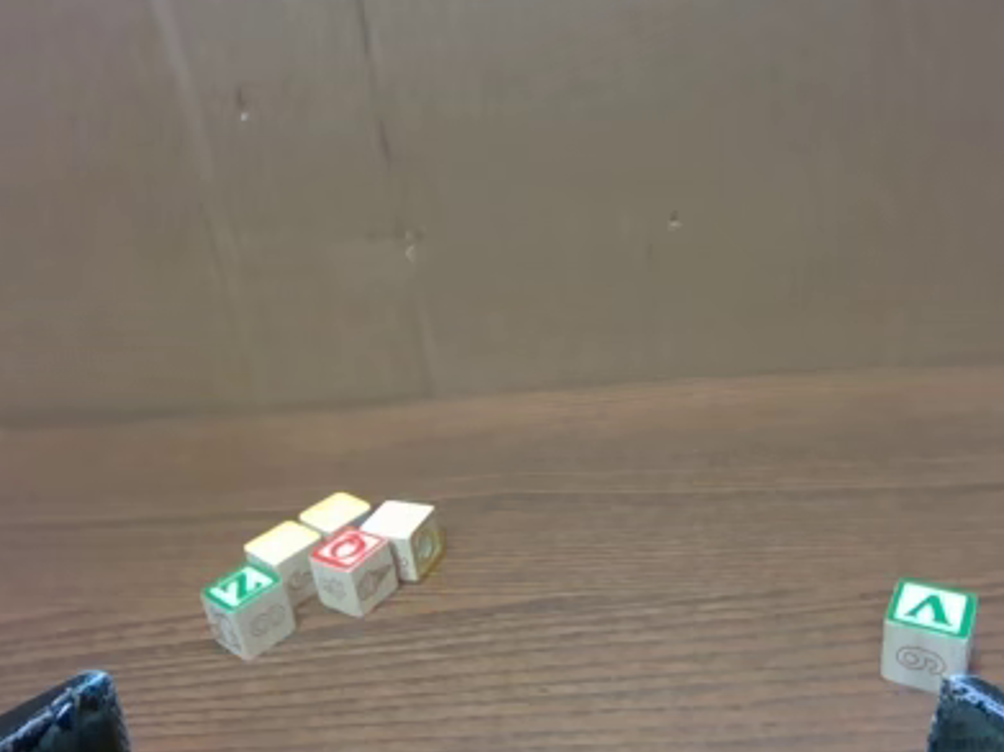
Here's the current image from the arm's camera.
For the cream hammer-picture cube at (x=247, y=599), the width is 0.038 meters.
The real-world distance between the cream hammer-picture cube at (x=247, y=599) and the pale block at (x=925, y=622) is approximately 0.293 meters.
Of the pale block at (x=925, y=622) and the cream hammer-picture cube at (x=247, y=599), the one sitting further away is the cream hammer-picture cube.
